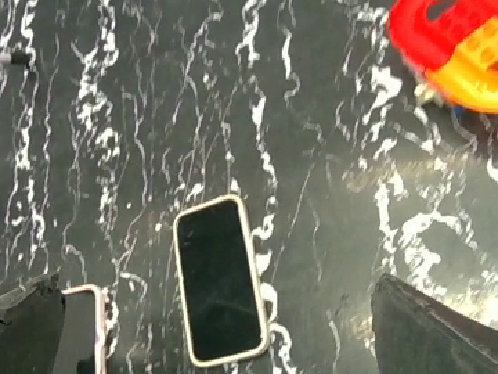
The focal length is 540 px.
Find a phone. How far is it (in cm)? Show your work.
Location: (224, 313)
Opposite edges: (202, 204), (232, 360)
Size in the image = sqrt((232 - 202)**2 + (360 - 204)**2) = 159 px
True size ~ 15.2 cm
Depth = focal length * true size / size in the image = 540 * 15.2 / 159 = 51.6 cm
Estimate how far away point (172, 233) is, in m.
0.550
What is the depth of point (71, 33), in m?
0.727
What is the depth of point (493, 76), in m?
0.410
